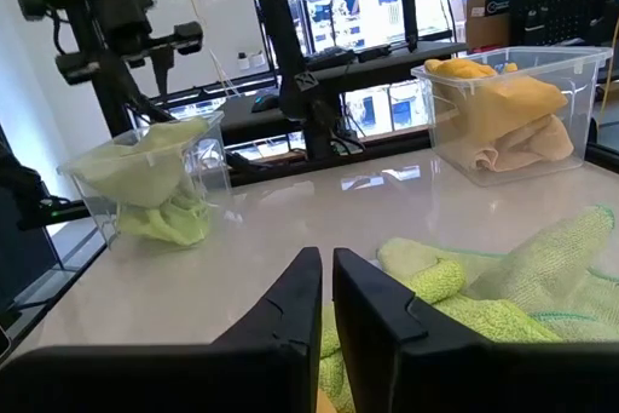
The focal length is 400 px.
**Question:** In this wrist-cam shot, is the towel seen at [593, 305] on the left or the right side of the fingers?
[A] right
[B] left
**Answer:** A

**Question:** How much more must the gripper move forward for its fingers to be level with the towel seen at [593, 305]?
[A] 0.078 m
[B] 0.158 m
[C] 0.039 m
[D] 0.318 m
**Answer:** B

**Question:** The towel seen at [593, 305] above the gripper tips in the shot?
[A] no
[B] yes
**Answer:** A

